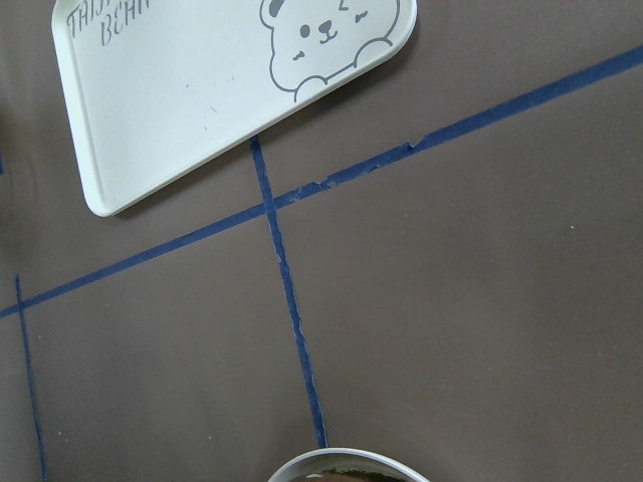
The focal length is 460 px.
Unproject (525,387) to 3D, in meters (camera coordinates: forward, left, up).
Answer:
(0.290, -0.127, -0.092)

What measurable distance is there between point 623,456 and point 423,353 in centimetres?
12.6

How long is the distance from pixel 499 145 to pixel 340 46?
0.145 metres

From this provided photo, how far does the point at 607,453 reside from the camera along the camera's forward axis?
10.57 inches

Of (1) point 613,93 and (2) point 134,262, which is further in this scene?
(2) point 134,262

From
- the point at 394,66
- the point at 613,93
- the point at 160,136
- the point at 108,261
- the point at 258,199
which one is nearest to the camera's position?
the point at 613,93

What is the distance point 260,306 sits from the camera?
393 millimetres

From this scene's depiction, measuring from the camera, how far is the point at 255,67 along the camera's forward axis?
1.301ft

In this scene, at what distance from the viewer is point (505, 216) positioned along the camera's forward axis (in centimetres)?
29.7

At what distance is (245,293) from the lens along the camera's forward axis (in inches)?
15.80

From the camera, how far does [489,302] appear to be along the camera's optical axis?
0.302m

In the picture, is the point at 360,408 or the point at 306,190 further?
the point at 306,190

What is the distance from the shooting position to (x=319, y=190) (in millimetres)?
365

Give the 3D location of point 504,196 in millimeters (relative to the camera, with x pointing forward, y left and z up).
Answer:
(298, -117, 28)

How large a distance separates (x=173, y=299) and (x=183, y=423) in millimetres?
116

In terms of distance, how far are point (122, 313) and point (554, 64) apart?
443 mm

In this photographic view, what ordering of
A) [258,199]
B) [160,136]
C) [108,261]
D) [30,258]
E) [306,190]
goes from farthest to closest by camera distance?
1. [30,258]
2. [108,261]
3. [160,136]
4. [258,199]
5. [306,190]

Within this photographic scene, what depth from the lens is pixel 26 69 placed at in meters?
0.580

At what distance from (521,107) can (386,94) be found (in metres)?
0.094

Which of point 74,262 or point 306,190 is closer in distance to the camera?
point 306,190

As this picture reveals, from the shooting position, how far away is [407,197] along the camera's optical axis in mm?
330

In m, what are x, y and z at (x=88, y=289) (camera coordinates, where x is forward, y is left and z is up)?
(0.512, 0.258, -0.055)
